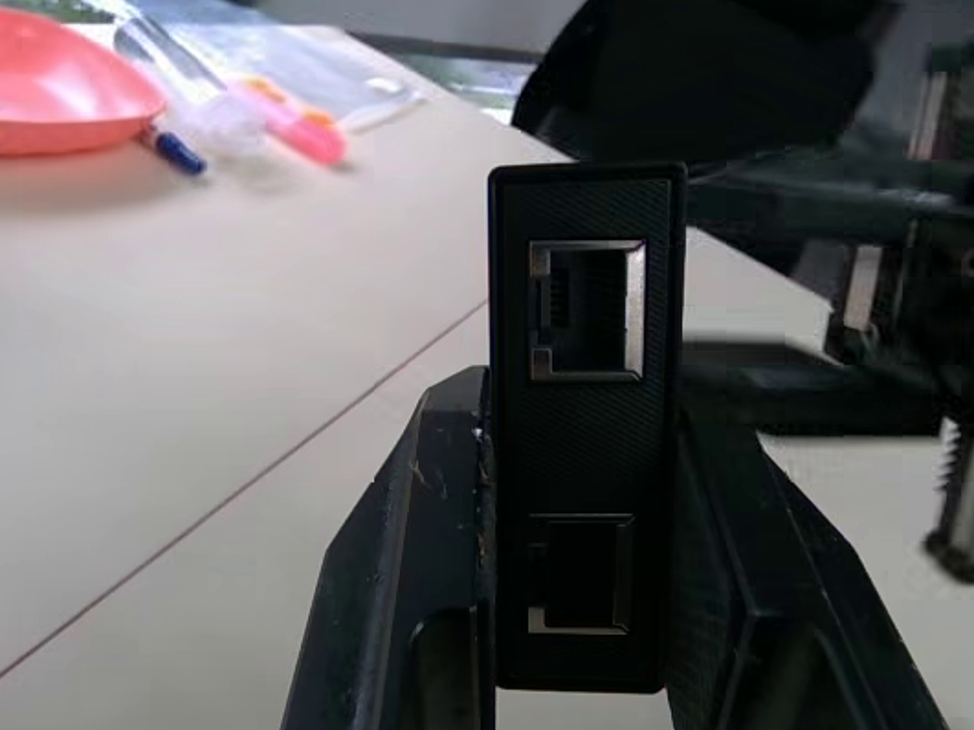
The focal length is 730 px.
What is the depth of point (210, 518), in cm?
24.3
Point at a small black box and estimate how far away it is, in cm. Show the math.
Position in the image: (586, 208)
Edges: (586, 165), (586, 690)
Span in pixels = 690 - 165 = 525 px
True span ≈ 6.0 cm
Depth = focal length * true span / span in pixels = 730 * 6.0 / 525 = 8.3 cm
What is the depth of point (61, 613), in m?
0.201
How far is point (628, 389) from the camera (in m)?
0.080
